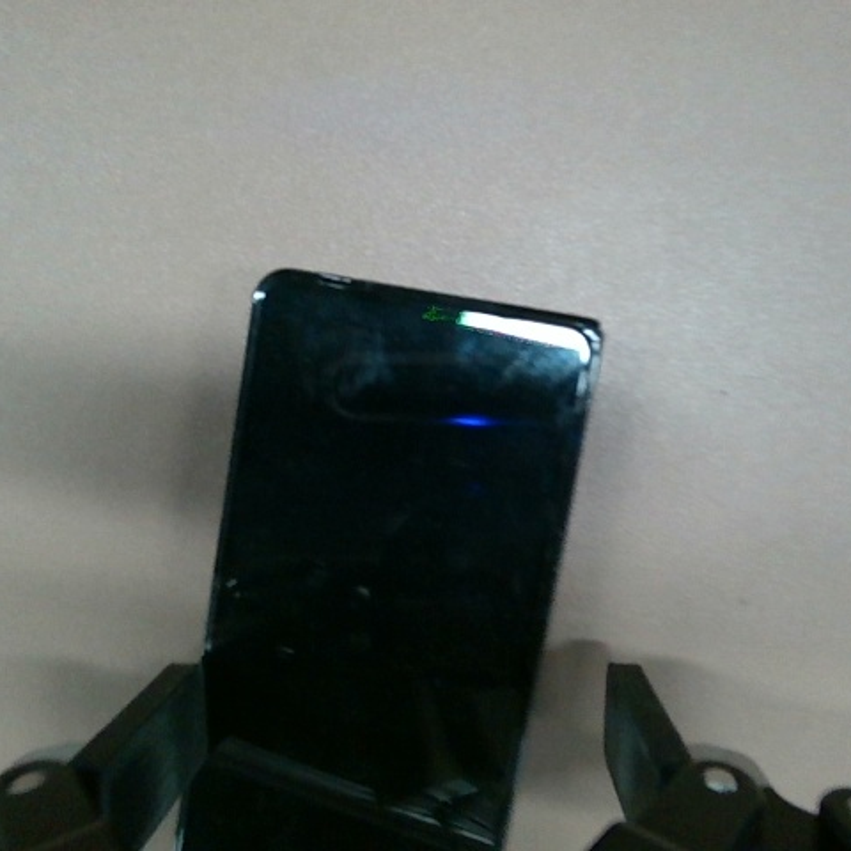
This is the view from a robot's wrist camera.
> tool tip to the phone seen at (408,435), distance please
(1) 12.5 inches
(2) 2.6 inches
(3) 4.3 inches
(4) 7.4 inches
2
